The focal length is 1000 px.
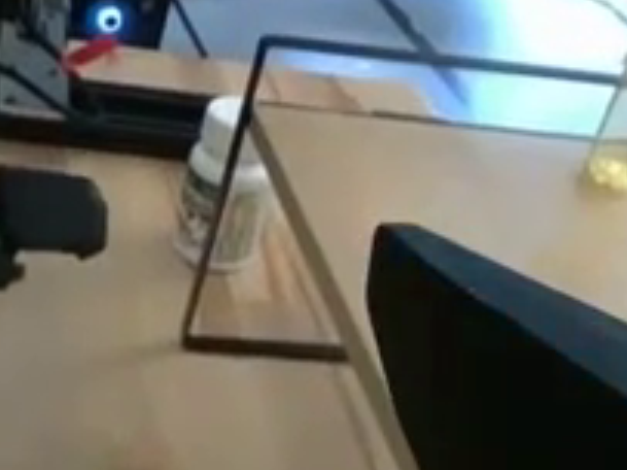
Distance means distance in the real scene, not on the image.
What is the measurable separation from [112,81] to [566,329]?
682mm

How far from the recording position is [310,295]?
0.607m

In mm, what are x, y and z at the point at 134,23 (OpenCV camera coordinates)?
(-376, -448, 2092)

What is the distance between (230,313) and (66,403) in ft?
0.400

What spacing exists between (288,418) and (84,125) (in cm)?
26.4

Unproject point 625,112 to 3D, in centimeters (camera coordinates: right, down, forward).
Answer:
(12.8, -5.4, 46.7)

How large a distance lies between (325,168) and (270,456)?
14.5 cm

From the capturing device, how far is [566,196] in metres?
0.467

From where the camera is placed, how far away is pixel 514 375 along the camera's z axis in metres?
0.093

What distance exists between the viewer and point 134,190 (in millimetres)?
652

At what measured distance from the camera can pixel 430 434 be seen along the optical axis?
0.357ft

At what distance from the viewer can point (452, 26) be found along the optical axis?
11.422ft

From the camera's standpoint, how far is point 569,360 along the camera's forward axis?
8.6 centimetres

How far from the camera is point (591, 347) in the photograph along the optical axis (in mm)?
87

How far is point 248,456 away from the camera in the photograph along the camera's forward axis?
19.15 inches

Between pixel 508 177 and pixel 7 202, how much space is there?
231 millimetres

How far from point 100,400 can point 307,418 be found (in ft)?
0.335

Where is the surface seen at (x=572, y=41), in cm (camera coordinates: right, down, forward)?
(83.5, -65.4, 359.4)
